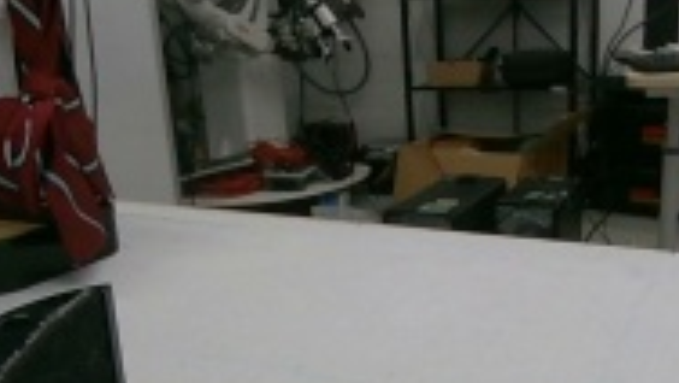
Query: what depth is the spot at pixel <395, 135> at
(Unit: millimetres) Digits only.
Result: 3553
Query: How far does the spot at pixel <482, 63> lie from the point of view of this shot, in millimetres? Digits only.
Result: 3165
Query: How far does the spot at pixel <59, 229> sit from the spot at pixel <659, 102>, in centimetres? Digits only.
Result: 258.2
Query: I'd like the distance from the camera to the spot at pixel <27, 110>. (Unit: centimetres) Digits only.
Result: 43.9
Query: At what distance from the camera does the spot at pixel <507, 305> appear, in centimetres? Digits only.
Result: 36.2
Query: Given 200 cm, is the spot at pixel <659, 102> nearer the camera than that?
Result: no
